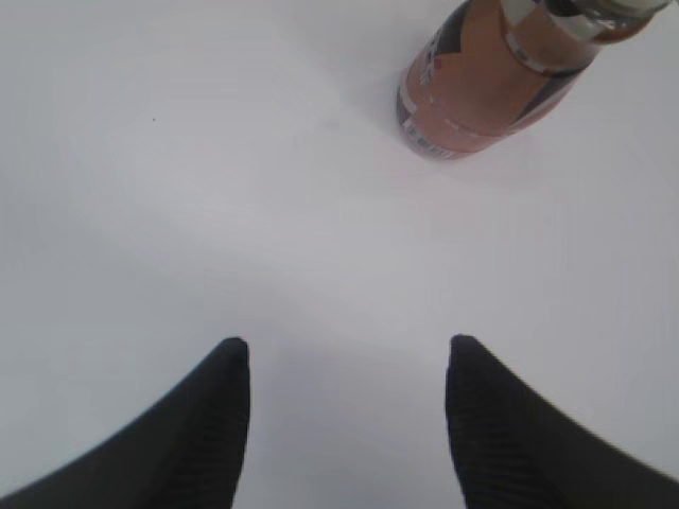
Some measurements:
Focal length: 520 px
At what distance from the camera does the bottle located at (500, 75) appear? No need to be exact. Tell me briefly.
Answer:
18 centimetres.
Could you tell me the side and height adjustment to line the gripper up with the bottle located at (500, 75)? No need to be exact. Tell me briefly.
Answer:
Just 5 centimetres right and 6 centimetres up.
